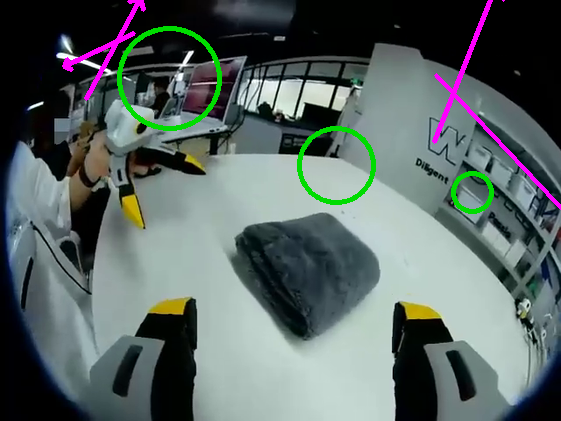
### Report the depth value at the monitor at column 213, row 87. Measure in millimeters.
478

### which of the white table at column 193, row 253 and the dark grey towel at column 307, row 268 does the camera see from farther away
white table

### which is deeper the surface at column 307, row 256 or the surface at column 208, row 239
surface at column 208, row 239

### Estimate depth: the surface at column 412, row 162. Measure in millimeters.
2103

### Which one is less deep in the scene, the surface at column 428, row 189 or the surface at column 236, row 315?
surface at column 236, row 315

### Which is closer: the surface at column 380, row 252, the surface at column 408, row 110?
surface at column 380, row 252

